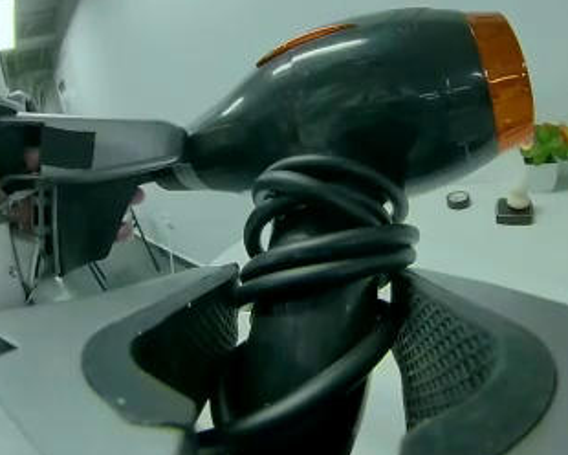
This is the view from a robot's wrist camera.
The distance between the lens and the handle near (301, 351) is ten centimetres.
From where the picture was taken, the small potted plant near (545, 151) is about thirty-five centimetres away.
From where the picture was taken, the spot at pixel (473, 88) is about eight centimetres away.
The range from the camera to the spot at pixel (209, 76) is eighty-four centimetres.
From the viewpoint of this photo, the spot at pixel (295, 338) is ten centimetres away.
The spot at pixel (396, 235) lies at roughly ten centimetres from the camera.
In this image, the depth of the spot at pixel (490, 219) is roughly forty-four centimetres.
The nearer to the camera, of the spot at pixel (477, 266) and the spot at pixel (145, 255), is the spot at pixel (477, 266).
